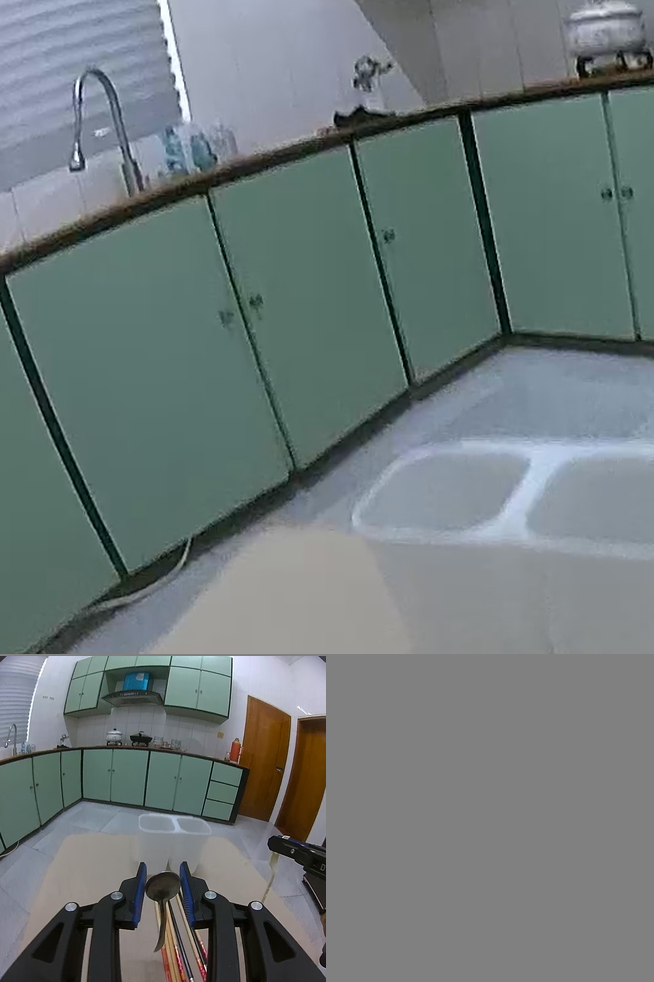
Prompt: Find the real distance, not the image one, between the white two-compartment utensil holder located at <545, 583> and the spot at <222, 494>.
Response: 1.49 metres

Prompt: How far is the spot at <304, 551> from where the picture was taken?
Response: 0.55 metres

Prompt: Tell me the distance between the camera and the white two-compartment utensil holder located at <545, 583>.
Response: 0.27 metres

Prompt: What is the depth value of the spot at <636, 17>?
Response: 1.90 metres

Prompt: Estimate the camera's range to the spot at <6, 567>.
Response: 1.42 metres

Prompt: Which is nearer to the camera, would you say: the spot at <192, 67> or the spot at <443, 49>?
Response: the spot at <192, 67>

